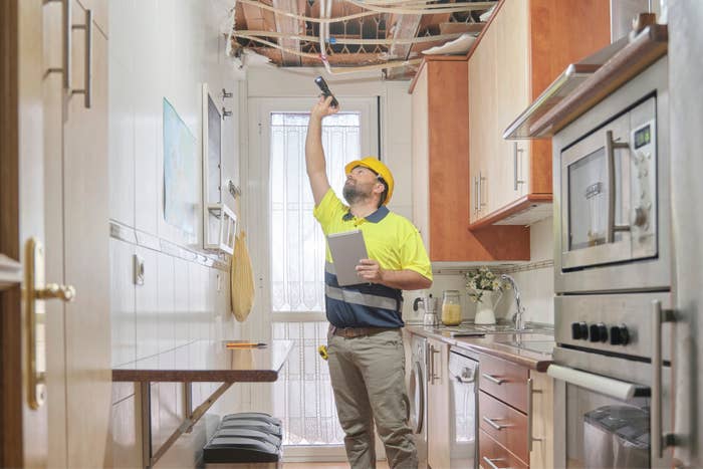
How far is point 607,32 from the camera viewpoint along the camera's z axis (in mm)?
2973

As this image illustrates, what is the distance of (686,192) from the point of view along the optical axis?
1175 mm

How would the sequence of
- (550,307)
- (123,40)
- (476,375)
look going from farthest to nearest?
(550,307) → (476,375) → (123,40)

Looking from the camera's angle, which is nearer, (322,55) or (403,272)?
(403,272)

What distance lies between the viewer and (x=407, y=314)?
192 inches

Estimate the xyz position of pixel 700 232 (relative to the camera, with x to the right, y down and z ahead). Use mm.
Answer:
(546, -3, 1122)

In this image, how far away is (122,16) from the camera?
205 cm

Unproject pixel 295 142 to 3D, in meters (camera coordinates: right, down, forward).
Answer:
(-0.39, -0.64, 4.98)

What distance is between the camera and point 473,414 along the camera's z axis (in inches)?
114

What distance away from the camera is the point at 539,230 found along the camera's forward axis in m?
3.96

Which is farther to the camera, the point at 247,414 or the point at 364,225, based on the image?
the point at 247,414

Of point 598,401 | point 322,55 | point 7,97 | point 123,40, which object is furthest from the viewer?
point 322,55

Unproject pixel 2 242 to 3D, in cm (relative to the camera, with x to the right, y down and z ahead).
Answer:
(-46, 1, 95)

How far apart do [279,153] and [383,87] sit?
85 cm

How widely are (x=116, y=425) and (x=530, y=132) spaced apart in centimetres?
134

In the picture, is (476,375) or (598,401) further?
(476,375)

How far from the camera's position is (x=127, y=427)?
1.80 meters

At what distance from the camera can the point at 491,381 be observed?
2.58 metres

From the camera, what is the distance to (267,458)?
9.60 ft

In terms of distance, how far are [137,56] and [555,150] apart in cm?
129

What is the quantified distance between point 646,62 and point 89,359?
3.93 ft

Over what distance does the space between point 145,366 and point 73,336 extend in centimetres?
53

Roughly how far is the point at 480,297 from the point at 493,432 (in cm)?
182
